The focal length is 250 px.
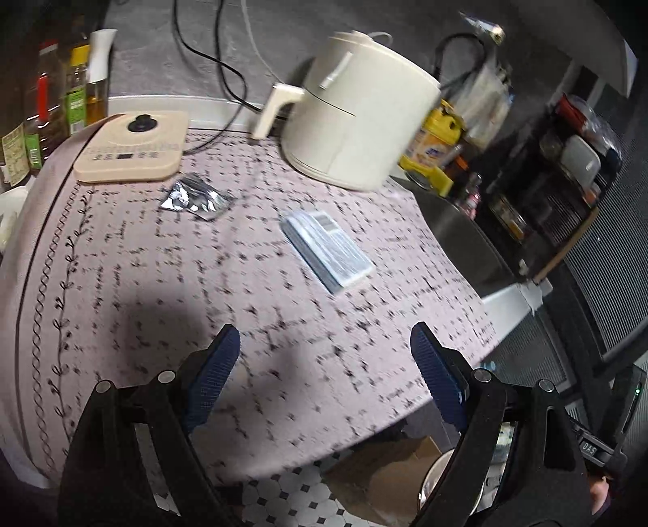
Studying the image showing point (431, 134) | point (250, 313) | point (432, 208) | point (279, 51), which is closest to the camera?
point (250, 313)

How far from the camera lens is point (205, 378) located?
75 millimetres

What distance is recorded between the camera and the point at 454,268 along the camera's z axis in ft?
1.408

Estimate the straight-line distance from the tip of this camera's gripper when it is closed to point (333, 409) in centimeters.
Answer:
11.0

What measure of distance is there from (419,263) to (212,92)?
521mm

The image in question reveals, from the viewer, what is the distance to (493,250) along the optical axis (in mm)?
610

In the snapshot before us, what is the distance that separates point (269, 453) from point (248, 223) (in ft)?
0.795

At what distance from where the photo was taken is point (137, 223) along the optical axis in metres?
0.219

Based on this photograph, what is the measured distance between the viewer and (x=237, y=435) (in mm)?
144

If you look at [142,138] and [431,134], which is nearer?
[142,138]

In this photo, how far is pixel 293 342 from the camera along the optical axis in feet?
0.712

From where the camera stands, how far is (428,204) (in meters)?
0.662

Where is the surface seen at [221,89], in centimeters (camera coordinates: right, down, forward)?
(-21.0, -35.0, 39.4)

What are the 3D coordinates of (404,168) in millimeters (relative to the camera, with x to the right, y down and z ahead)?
(239, -270, 674)

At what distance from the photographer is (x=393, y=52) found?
24.6cm

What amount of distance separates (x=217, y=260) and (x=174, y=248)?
1.95 inches

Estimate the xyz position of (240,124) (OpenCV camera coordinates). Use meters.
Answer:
(-0.179, -0.293, 0.462)

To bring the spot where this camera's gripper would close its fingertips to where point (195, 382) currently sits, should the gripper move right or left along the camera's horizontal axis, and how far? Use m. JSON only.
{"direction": "left", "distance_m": 0.042}

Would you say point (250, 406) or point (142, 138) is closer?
point (250, 406)

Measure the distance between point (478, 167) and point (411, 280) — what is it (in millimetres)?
625

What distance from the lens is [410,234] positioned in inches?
16.77

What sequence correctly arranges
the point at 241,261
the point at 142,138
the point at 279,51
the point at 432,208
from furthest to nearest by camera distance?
the point at 432,208 > the point at 279,51 > the point at 142,138 > the point at 241,261

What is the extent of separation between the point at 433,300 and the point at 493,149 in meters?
0.669

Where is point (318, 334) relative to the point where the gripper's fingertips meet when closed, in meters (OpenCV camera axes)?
(-0.004, 0.037, 0.102)

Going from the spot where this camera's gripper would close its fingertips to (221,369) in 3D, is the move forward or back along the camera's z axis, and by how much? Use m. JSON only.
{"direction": "back", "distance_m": 0.042}

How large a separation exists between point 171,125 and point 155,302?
1.038 ft

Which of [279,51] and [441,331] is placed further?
[279,51]
